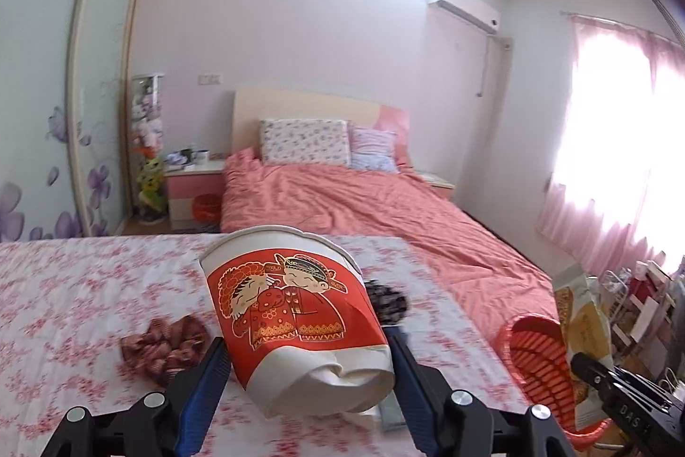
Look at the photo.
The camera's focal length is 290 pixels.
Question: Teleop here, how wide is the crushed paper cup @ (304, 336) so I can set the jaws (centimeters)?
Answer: 5.7 centimeters

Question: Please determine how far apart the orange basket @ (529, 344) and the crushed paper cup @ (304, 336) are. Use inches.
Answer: 22.4 inches

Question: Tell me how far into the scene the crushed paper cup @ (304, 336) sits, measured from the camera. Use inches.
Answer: 3.7 inches

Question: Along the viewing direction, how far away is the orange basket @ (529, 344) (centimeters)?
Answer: 43.8 centimeters

